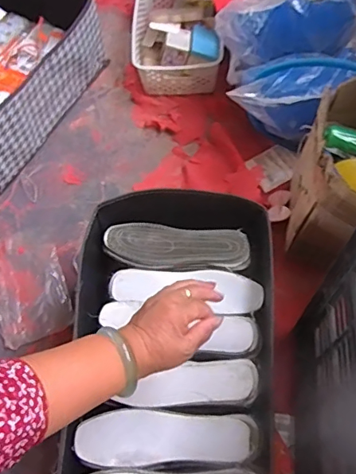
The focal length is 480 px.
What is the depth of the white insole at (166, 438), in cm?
61.8
